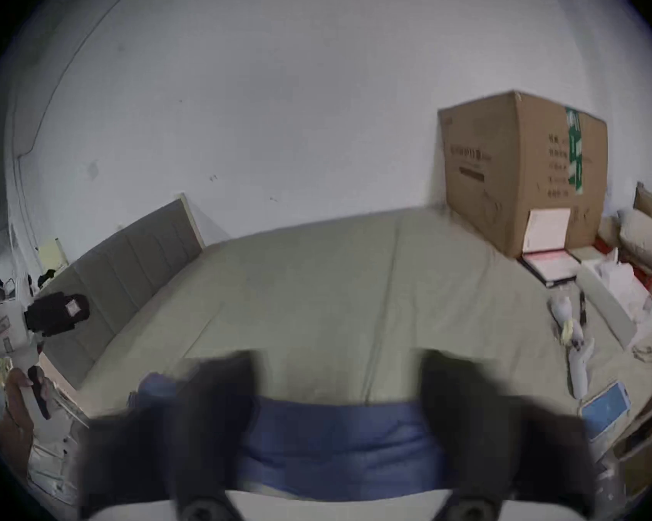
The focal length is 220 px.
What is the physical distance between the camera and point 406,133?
0.90 m

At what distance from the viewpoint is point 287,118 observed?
36.47 inches

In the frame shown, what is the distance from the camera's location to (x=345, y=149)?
0.98 m

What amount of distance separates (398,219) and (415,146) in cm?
39.2

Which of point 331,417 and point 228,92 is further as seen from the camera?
point 228,92

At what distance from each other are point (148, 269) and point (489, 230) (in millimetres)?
1487

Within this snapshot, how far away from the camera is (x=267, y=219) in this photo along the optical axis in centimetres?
120.9

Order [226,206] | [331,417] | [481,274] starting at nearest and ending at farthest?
1. [331,417]
2. [481,274]
3. [226,206]

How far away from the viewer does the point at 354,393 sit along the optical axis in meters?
0.33

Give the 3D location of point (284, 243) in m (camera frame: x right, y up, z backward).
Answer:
(-0.188, 0.076, -0.984)

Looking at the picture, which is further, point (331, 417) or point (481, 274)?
point (481, 274)

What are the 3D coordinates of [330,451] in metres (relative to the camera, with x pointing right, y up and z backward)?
(0.003, -0.276, -0.236)

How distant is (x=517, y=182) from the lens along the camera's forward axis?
423mm

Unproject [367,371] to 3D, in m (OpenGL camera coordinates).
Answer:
(0.074, -0.202, -0.358)

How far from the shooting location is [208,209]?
1211 mm

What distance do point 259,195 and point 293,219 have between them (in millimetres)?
235

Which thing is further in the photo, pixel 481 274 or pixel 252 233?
pixel 252 233

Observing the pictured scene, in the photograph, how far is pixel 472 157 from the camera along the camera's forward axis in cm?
65.0

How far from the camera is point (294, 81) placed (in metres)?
0.82

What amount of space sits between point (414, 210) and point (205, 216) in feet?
4.01

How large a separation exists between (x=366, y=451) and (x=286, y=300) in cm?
44.4

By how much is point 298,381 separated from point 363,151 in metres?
1.00

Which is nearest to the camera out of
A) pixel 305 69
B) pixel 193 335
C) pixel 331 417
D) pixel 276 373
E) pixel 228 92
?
pixel 331 417
